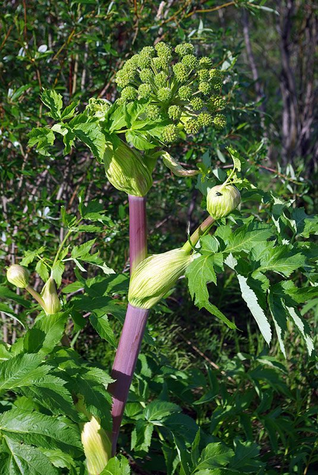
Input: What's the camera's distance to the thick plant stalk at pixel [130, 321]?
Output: 0.783 meters
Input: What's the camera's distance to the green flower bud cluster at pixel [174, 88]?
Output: 0.714 meters
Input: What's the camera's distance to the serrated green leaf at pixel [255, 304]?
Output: 0.672 meters
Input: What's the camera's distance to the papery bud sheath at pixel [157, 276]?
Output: 0.738 meters
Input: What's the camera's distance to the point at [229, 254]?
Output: 0.709 meters
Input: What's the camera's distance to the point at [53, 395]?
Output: 0.701 meters
